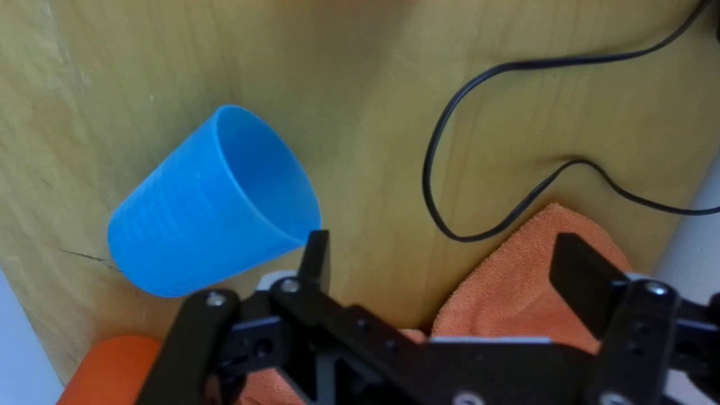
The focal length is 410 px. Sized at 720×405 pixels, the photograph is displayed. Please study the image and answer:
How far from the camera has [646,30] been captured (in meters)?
0.25

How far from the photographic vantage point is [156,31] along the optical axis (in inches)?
7.64

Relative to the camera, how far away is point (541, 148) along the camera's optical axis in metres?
0.28

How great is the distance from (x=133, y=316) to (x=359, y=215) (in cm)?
16.6

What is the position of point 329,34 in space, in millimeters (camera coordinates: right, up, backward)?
(-17, 86, -210)

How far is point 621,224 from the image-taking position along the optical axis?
331 millimetres

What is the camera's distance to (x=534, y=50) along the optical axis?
238 millimetres

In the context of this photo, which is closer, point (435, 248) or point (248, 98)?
point (248, 98)

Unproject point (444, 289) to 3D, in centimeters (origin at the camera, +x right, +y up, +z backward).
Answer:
(6.5, -6.8, -32.8)

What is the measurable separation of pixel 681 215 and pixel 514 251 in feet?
0.52

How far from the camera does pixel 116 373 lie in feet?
0.83

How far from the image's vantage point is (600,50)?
0.25m

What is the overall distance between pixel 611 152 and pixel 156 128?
0.956ft

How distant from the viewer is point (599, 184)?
0.30m

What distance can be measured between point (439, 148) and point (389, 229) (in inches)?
2.56

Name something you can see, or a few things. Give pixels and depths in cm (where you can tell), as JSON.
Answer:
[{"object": "black cable", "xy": [433, 147]}, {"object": "orange cup", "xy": [116, 368], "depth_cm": 25.7}]

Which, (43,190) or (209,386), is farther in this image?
(43,190)
